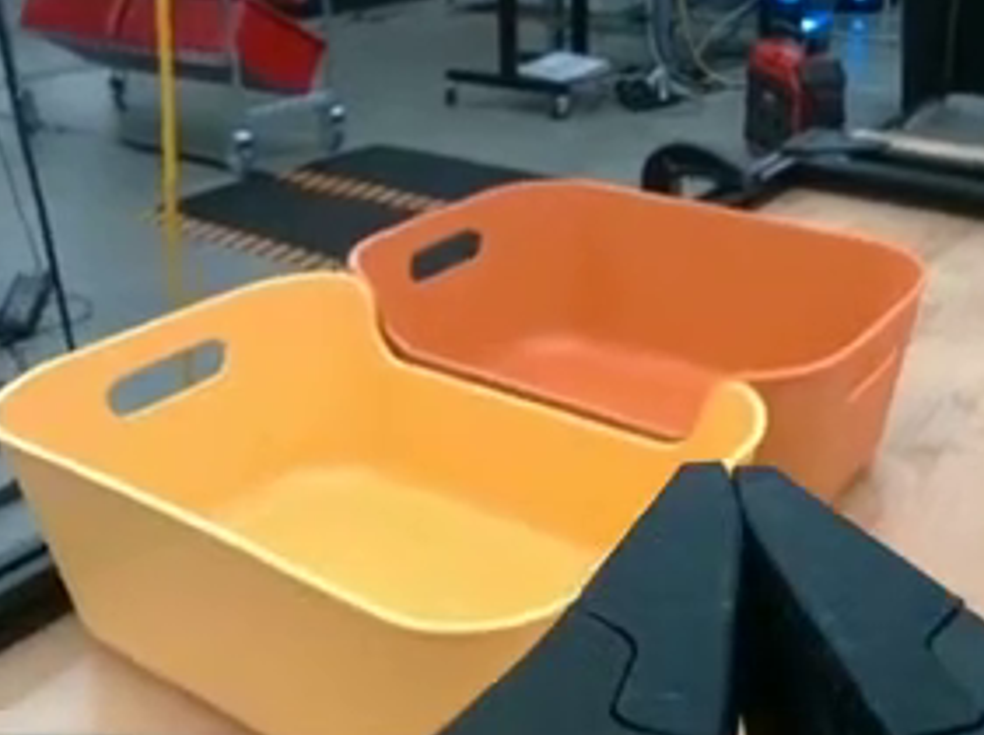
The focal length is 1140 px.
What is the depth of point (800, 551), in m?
0.085
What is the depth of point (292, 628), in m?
0.261
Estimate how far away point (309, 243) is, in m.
3.141
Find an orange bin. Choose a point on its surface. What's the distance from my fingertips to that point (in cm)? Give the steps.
Where the fingertips would meet: at (752, 516), depth ≈ 11.0 cm
Orange bin: at (586, 292), depth ≈ 53.5 cm
Forward = object depth - fingertip depth = 53.5 - 11.0 = 42.5 cm
Right of the fingertips ≈ -3.8 cm
Down from the fingertips ≈ -3.1 cm
Straight-line distance = sqrt(forward^2 + right^2 + down^2) = sqrt(42.5^2 + (-3.8)^2 + (-3.1)^2) = 42.8 cm
